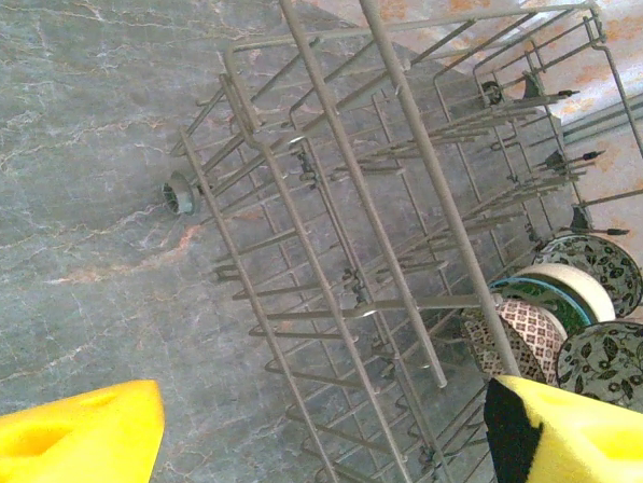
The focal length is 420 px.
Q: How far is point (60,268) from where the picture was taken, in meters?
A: 0.287
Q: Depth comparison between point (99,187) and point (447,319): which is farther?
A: point (447,319)
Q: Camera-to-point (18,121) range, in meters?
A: 0.289
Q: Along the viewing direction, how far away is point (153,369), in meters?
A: 0.308
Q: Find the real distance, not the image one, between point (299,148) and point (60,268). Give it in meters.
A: 0.230
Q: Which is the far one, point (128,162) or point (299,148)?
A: point (299,148)
